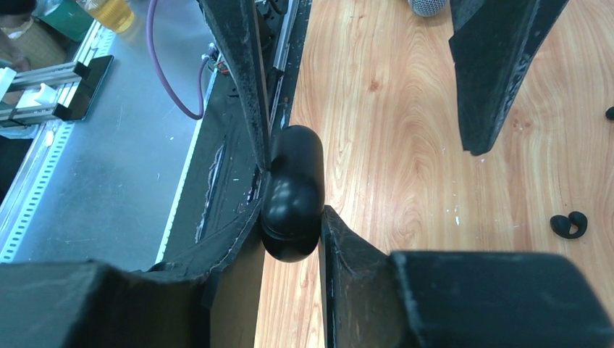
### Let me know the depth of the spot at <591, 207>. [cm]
27.5 cm

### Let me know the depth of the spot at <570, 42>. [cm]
33.6 cm

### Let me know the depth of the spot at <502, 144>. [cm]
32.2 cm

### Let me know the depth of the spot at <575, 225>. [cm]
27.4 cm

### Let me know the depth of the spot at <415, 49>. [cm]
40.7 cm

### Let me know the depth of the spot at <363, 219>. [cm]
34.7 cm

